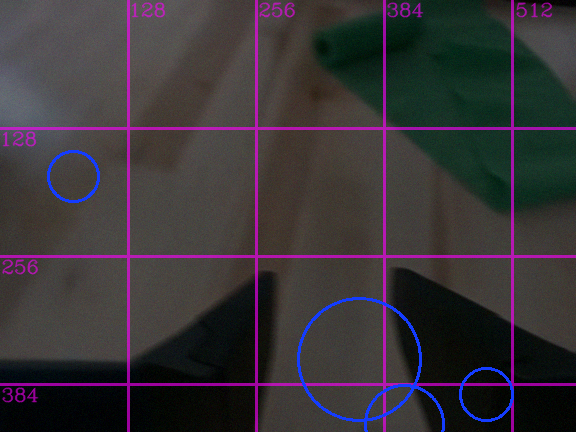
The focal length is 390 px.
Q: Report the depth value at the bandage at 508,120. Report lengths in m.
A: 0.292
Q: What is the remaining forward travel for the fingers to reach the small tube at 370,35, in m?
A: 0.263
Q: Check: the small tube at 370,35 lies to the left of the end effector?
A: No.
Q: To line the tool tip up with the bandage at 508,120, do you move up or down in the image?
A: up
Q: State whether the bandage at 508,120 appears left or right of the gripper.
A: right
